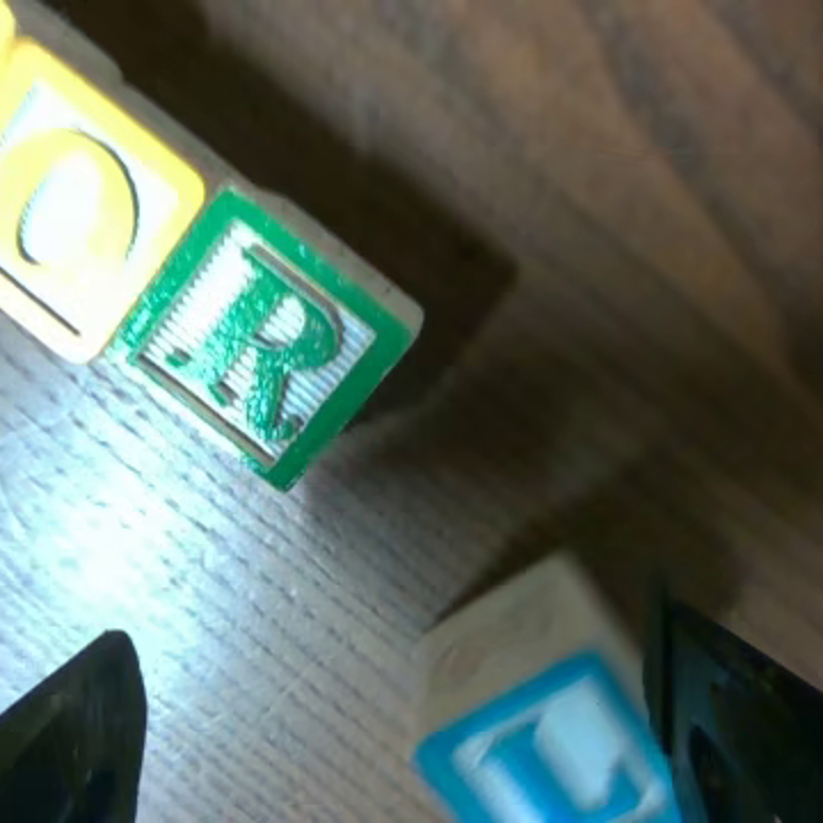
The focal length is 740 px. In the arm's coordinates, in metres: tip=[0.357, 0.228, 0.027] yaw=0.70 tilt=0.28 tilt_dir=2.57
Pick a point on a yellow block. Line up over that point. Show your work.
Yellow block: at (62, 197)
Going straight down, the gripper lands at: (389, 576)
Gap right in the image ≈ -0.039 m
Gap up in the image ≈ 0.061 m
Image right, in the arm's axes = (cos(yaw), sin(yaw)) = (cos(0.70), sin(0.70)) = (0.765, 0.644)
Image up, in the arm's axes = (-sin(yaw), cos(yaw)) = (-0.644, 0.765)
Move = gap right × image right + gap up × image up = -0.039 × (0.765, 0.644) + 0.061 × (-0.644, 0.765) = (-0.069, 0.022) m
Goal = tip + move = (0.357, 0.228) + (-0.069, 0.022) = (0.288, 0.250) m
Length of the move = √((-0.069)² + 0.022²) = 0.072 m
Lined up already (within 0.02 m)? 0.072 ≥ 0.02, so no
